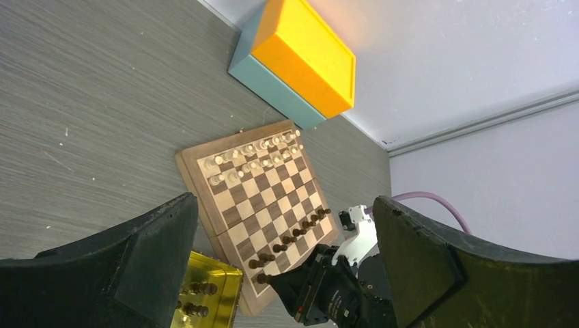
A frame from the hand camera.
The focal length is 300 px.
How far to the side of the end effector does the chessboard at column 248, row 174 lie? Measure in inches.

2.8 inches left

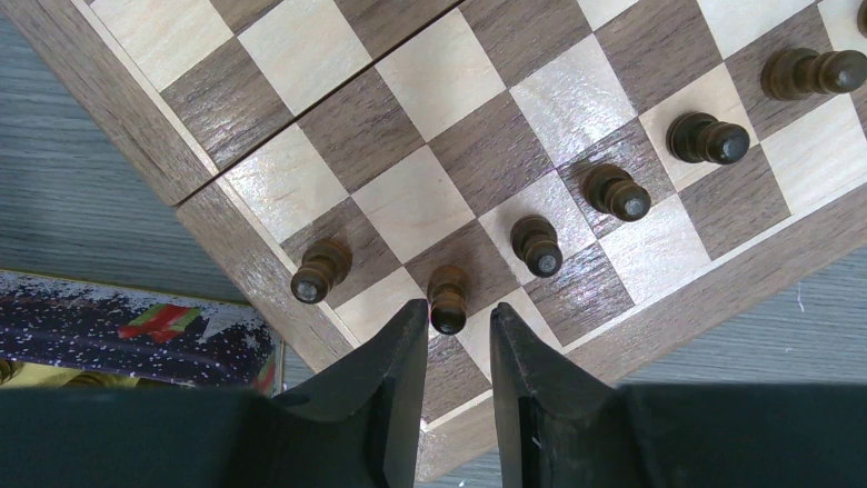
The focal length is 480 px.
How far to the side of the end effector does the dark pawn at column 803, row 75 lie? Measure in inches.

4.0 inches right

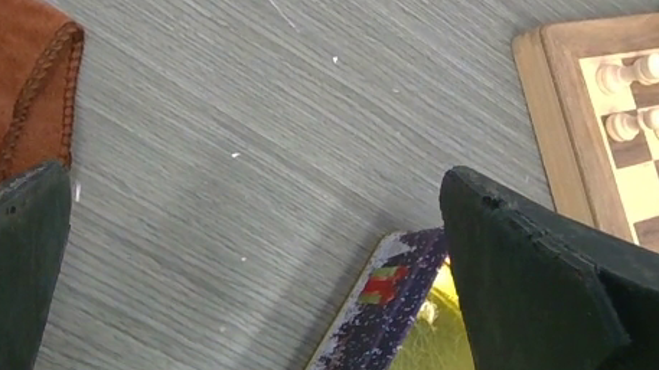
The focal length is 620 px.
How far to the side of the end effector does the pale chessmen at column 617, row 75 lie? Measure in inches.

7.8 inches right

